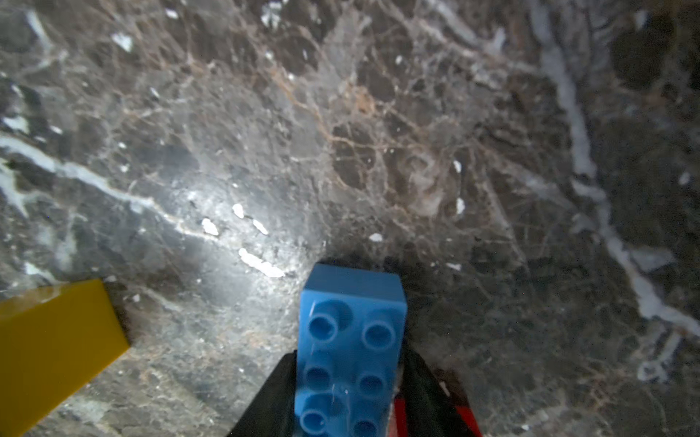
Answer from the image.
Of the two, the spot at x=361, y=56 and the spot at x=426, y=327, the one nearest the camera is the spot at x=361, y=56.
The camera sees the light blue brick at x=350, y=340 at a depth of 8 cm.
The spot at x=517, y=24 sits 7 cm from the camera.
